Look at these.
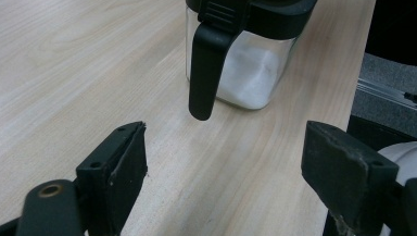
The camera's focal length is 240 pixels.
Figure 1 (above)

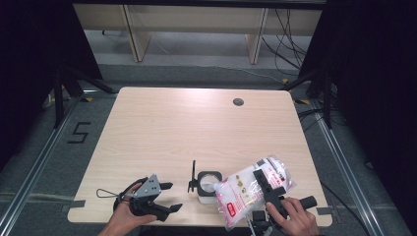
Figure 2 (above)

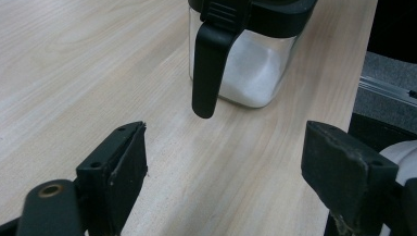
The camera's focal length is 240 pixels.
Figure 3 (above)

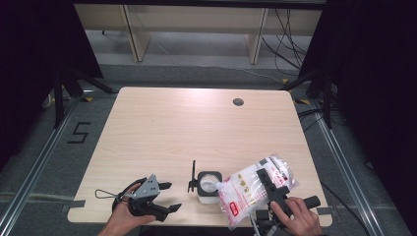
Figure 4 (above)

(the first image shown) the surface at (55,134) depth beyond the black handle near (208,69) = 36 millimeters
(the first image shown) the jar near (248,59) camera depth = 149 millimeters
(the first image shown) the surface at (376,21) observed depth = 891 millimeters
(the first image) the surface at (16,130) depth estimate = 160 millimeters
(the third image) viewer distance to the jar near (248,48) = 146 millimeters
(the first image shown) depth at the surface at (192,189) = 145 millimeters
